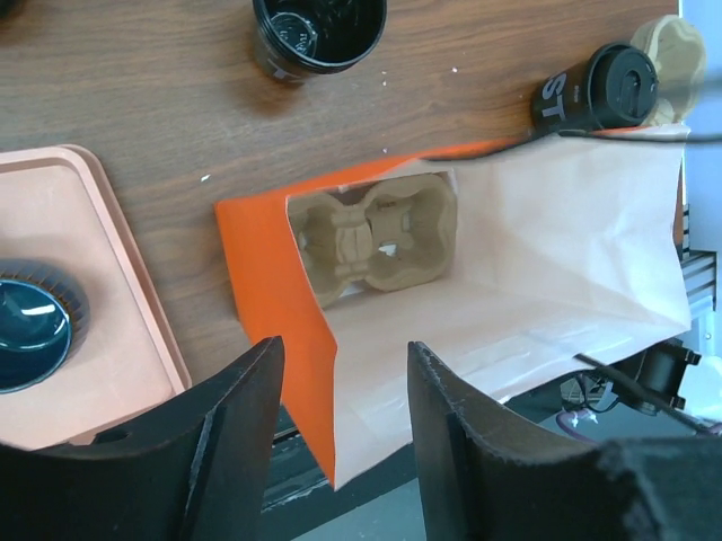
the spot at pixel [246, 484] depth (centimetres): 10.0
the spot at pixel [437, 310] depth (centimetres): 35.0
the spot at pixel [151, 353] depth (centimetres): 36.5
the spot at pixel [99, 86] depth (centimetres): 33.4
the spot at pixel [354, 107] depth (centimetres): 42.0
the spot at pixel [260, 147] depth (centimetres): 39.0
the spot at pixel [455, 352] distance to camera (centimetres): 25.8
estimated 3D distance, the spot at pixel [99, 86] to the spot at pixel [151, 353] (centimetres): 21.5
